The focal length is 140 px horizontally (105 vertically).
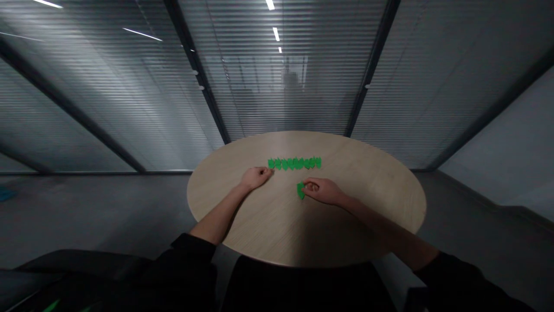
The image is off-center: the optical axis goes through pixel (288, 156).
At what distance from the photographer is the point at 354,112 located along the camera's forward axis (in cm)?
109.4

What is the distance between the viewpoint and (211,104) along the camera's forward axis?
1.01 meters

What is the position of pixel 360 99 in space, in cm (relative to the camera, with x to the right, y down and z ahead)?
(53.7, -55.9, 100.9)

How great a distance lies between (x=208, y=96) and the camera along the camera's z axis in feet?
3.21

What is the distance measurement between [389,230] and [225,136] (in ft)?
4.23

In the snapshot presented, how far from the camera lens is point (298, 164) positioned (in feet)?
1.82

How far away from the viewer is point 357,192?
42.7 centimetres

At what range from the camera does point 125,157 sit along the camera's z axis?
6.331ft

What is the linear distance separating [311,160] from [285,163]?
11.2 centimetres

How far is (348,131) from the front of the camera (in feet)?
4.04

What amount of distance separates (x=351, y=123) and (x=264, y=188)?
107.3 cm

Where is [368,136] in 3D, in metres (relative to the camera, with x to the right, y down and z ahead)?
(0.722, -0.231, 1.222)

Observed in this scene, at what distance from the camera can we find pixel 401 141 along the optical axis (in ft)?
4.35

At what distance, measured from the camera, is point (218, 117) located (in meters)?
1.11

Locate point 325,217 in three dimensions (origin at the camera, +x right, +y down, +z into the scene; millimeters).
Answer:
(92, 200, 329)
